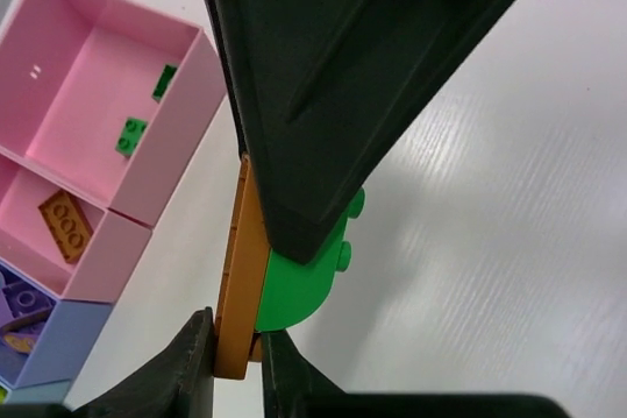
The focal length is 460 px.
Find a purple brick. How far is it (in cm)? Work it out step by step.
Position in the image: (14, 307)
Edges: (11, 284), (25, 326)
Apparent span = √((25 − 11)² + (326 − 284)²) = 44 px
Actual span ≈ 3.7 cm
Distance from the camera = focal length × actual span ÷ apparent span = 460 × 3.7 ÷ 44 = 38.7 cm
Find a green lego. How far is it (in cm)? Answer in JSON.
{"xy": [296, 290], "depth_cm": 12.5}
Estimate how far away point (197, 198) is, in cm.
38.7
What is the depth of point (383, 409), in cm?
3.3
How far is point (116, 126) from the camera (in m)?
0.41
